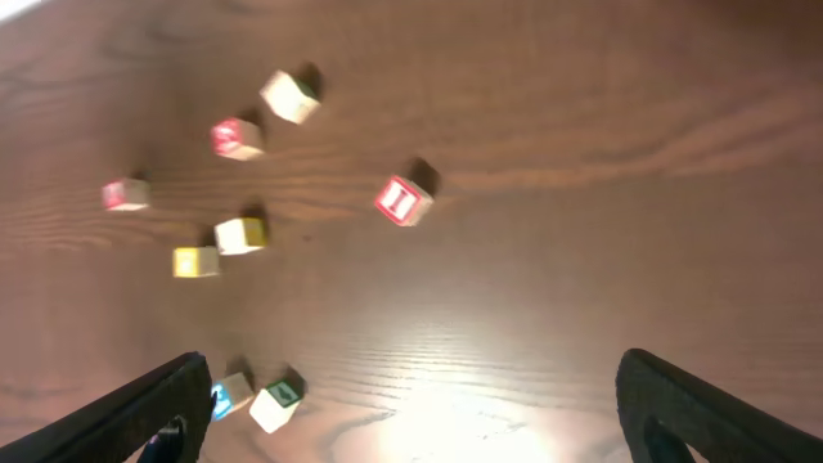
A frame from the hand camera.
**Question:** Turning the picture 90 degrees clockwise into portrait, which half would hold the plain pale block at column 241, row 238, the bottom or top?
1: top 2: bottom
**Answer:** 1

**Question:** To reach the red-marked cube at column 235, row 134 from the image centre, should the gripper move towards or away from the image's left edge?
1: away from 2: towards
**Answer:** 2

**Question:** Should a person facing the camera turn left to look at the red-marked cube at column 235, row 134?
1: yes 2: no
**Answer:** 2

